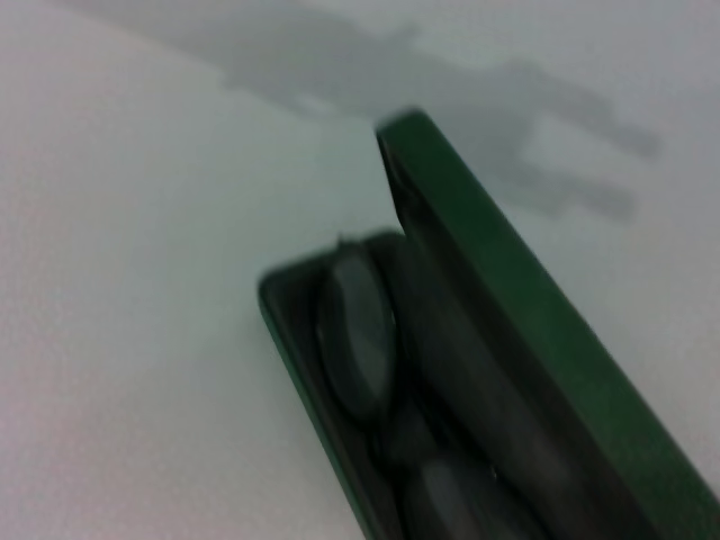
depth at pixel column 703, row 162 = 32.4 centimetres.
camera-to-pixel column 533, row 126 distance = 32.5 centimetres.
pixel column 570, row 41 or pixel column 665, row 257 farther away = Pixel column 570, row 41.
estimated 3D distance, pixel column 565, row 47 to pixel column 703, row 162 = 9.2 centimetres.
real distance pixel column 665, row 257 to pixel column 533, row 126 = 8.5 centimetres.
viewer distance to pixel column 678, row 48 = 36.6 centimetres.
